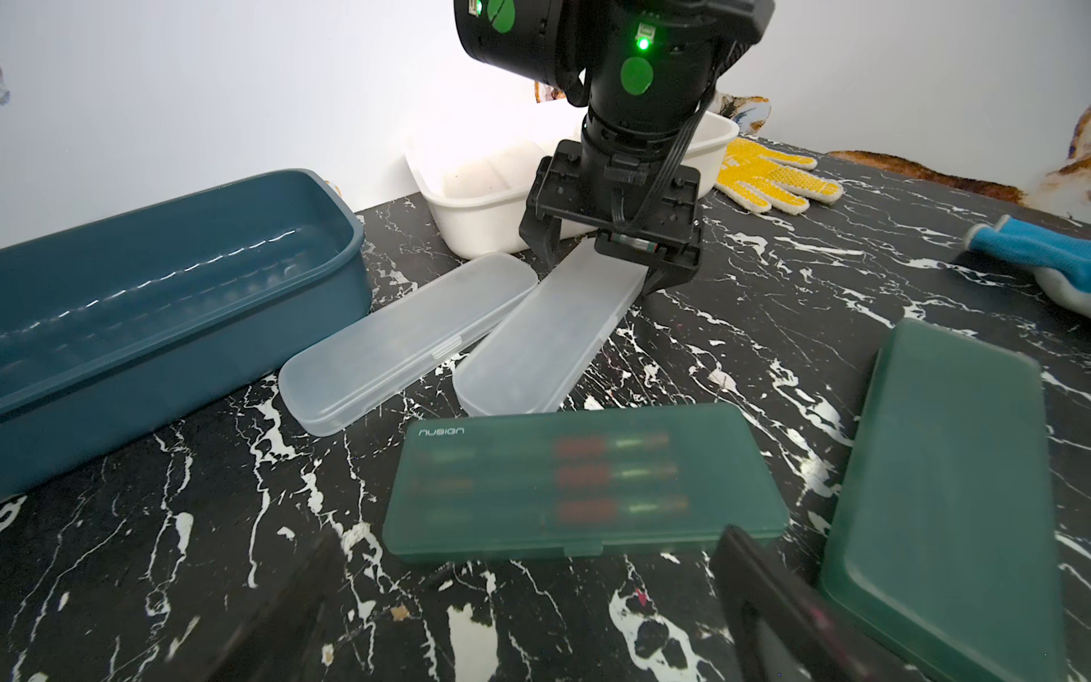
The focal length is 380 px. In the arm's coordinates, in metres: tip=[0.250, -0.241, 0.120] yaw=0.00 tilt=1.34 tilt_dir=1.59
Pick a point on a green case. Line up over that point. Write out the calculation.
Green case: pixel (604, 481)
Going straight down, the gripper lands at: (548, 661)
Offset right in the picture ≈ 0.032 m
Offset up in the picture ≈ 0.066 m
Picture right, in the arm's axes = (cos(yaw), sin(yaw)) = (cos(0.00), sin(0.00)) = (1.000, 0.000)
Picture up, in the arm's axes = (-sin(yaw), cos(yaw)) = (0.000, 1.000)
Move = offset right · picture right + offset up · picture up = 0.032 · (1.000, 0.000) + 0.066 · (0.000, 1.000) = (0.032, 0.066) m
New position = tip + move = (0.250, -0.241) + (0.032, 0.066) = (0.282, -0.175) m
Length of the move = √(0.032² + 0.066²) = 0.073 m
Lined up before the move (within 0.02 m)? 0.073 ≥ 0.02, so no
